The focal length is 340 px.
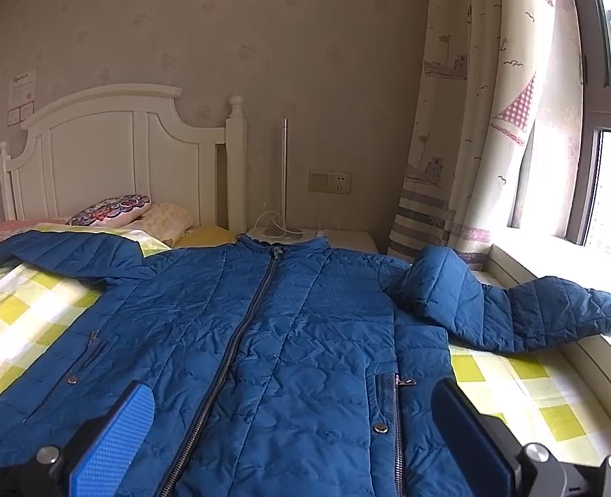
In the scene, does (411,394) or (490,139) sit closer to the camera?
(411,394)

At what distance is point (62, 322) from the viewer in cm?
42.4

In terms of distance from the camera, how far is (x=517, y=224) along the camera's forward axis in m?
0.87

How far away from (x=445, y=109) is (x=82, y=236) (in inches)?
41.88

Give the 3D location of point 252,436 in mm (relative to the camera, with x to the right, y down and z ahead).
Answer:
(-42, 148, 234)

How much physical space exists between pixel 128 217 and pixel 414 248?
102.4 centimetres

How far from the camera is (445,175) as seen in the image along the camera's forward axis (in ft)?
3.24

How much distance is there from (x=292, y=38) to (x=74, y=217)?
1.14 metres

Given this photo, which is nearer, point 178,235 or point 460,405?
point 460,405

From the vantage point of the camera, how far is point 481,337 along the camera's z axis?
423mm

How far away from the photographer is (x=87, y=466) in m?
0.06

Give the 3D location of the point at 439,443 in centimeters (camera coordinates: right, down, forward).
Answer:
(12.4, 17.0, 24.8)

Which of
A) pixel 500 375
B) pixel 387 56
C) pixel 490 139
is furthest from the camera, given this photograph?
pixel 387 56

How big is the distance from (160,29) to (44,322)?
1.38 metres

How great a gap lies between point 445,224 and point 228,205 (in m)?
0.87

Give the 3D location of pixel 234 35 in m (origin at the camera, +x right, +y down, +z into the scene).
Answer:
(-0.282, -0.911, 1.194)

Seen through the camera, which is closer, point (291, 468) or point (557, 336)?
point (291, 468)

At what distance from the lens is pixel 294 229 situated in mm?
1395

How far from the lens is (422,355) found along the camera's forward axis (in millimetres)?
363

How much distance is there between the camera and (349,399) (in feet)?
0.99

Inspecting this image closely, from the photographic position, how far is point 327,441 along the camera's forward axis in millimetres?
240

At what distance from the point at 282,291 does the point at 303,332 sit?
0.12m

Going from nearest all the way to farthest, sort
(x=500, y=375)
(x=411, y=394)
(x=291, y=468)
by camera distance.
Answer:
(x=291, y=468), (x=411, y=394), (x=500, y=375)
